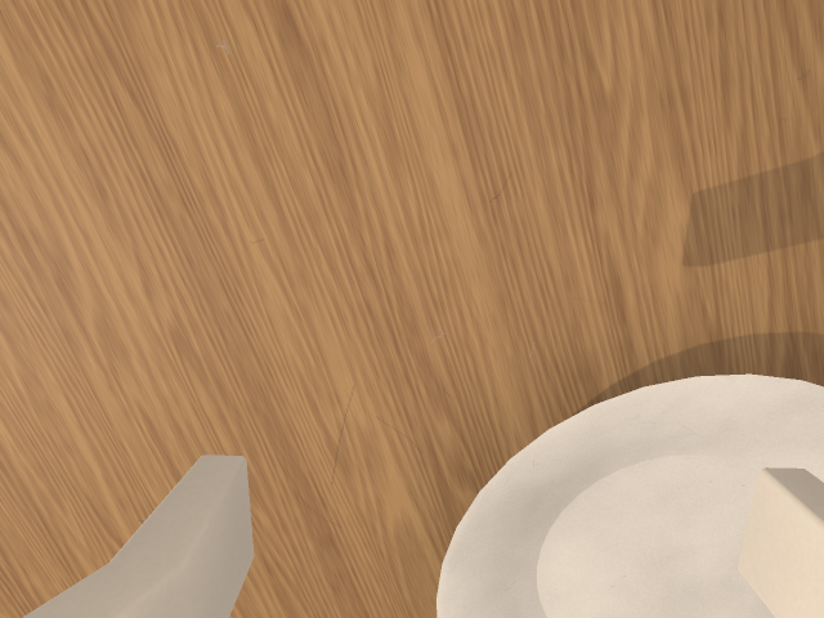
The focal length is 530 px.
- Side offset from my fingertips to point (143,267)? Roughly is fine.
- Left: 4 inches.
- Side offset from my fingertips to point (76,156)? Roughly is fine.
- Left: 5 inches.
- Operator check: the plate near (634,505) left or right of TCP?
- Right.
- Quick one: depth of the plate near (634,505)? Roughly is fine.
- 8 inches.
